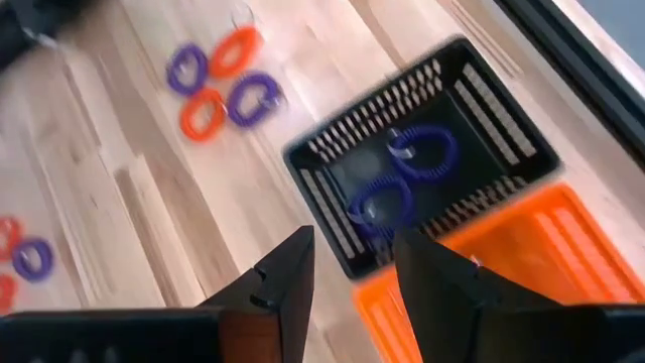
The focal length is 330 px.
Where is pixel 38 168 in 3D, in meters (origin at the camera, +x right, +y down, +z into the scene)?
(-0.349, -0.017, 0.390)

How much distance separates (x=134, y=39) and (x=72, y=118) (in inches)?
4.75

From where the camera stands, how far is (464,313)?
6.4 cm

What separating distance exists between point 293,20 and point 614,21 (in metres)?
0.264

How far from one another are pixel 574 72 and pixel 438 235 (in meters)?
0.159

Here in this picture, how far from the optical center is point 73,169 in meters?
0.376

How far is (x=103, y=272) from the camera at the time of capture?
1.142ft

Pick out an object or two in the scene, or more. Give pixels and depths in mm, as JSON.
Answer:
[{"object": "black basket", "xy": [422, 192], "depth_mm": 268}]

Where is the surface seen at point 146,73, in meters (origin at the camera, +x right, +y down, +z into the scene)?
(-0.203, -0.123, 0.363)

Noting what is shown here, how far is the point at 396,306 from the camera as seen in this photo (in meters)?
0.238

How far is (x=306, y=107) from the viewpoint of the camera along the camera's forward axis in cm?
30.7

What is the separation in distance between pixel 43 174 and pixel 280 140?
1.006 feet

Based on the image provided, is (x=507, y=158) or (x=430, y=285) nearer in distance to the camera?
(x=430, y=285)

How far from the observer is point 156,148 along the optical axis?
347mm

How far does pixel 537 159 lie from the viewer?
21.1cm

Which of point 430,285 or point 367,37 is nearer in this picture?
point 430,285

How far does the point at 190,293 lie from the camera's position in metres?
0.317

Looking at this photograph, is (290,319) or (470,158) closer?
(290,319)
